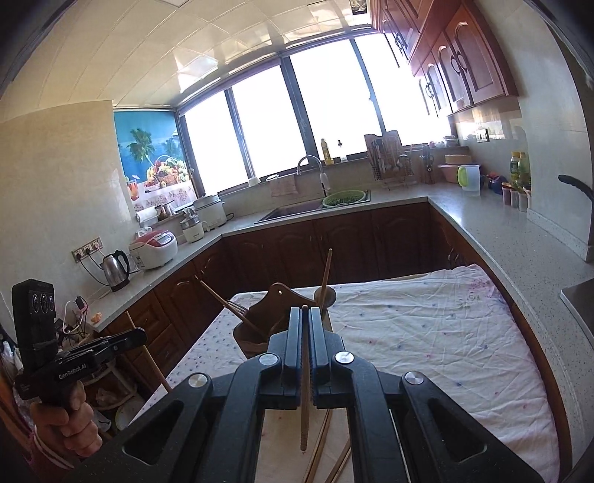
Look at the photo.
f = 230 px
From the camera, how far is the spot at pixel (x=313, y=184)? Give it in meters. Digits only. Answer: 1.84
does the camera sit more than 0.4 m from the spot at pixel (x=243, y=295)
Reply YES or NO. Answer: YES.
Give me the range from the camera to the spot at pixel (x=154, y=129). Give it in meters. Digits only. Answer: 1.72
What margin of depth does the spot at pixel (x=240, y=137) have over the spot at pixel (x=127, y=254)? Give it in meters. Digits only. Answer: 0.67
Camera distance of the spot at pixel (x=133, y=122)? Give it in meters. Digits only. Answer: 1.46
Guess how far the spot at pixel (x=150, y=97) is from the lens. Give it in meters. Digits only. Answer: 1.46
